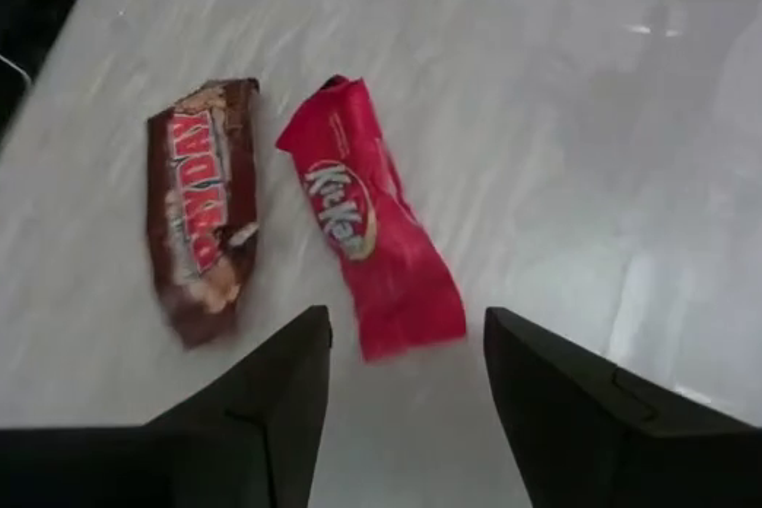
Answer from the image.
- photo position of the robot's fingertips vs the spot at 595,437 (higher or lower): Higher.
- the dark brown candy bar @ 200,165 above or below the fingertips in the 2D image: Above.
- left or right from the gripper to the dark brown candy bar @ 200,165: Left.
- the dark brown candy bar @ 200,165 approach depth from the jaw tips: 4.5 cm.
